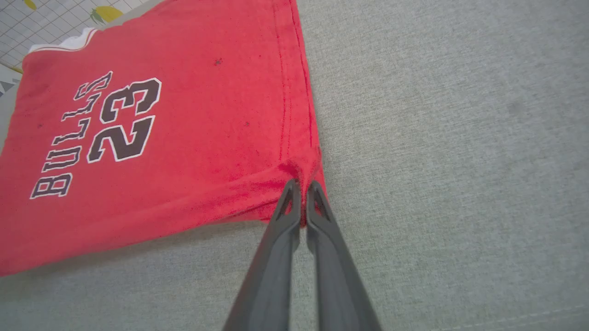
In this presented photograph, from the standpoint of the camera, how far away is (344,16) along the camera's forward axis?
0.602 feet

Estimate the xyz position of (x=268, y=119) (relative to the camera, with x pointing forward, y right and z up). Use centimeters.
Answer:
(16.4, -1.9, 3.3)

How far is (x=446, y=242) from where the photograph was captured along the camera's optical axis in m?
0.124

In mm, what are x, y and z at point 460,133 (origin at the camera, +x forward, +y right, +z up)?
(135, 100, 19)

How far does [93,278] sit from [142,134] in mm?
129

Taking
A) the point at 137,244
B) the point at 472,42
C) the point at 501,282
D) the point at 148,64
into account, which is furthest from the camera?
the point at 148,64

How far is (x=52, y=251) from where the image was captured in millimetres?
177

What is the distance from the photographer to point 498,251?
11.7cm

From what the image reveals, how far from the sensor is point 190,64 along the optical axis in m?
0.209

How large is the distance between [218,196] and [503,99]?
0.188m

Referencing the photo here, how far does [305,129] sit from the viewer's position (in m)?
0.153

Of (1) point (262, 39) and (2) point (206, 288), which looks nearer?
(2) point (206, 288)

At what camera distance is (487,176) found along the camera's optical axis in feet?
0.414

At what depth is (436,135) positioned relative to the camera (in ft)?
0.452

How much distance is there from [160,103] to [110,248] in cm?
12.8

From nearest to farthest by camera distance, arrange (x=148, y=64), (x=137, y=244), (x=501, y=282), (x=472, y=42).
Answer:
(x=501, y=282)
(x=472, y=42)
(x=137, y=244)
(x=148, y=64)

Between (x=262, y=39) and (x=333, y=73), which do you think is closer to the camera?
(x=333, y=73)

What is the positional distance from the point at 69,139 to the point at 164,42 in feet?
0.474

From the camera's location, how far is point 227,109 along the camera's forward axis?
0.180 m

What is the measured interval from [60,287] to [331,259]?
0.271 metres

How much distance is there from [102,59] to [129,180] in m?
0.188

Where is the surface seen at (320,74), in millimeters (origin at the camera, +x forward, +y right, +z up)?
(170, 20, 68)
